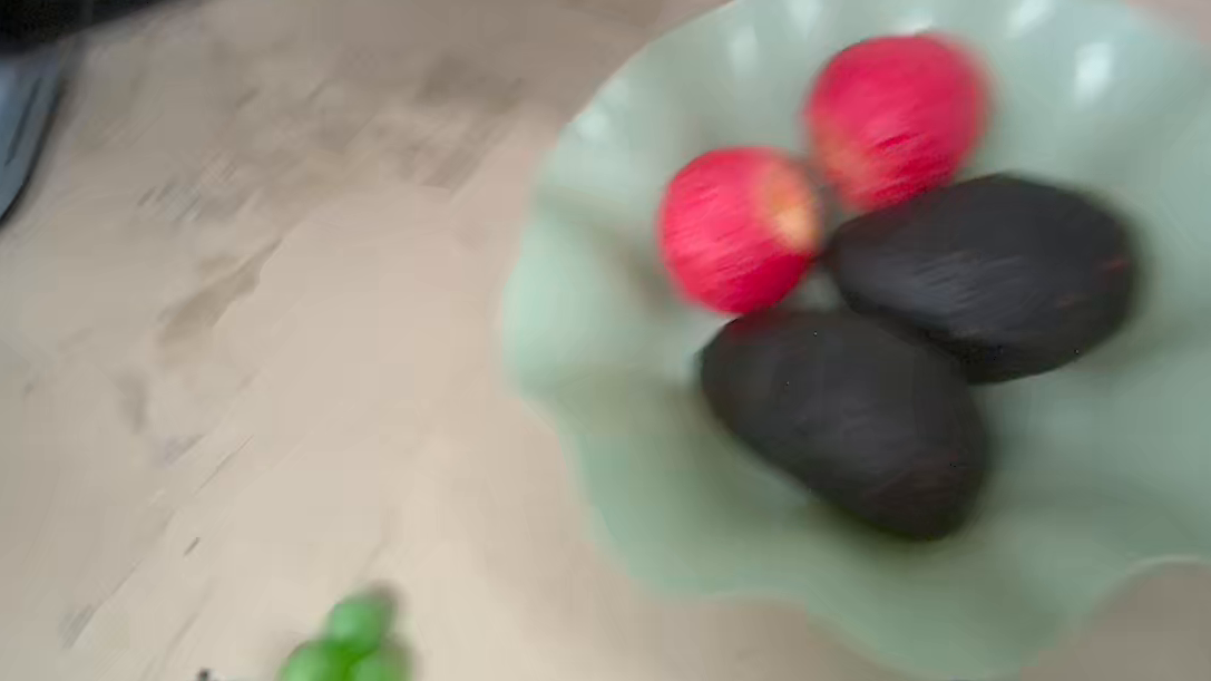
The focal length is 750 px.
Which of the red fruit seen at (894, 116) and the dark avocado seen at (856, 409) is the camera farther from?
the red fruit
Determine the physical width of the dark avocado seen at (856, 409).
5.0 cm
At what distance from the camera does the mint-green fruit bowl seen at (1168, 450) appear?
19.9 cm
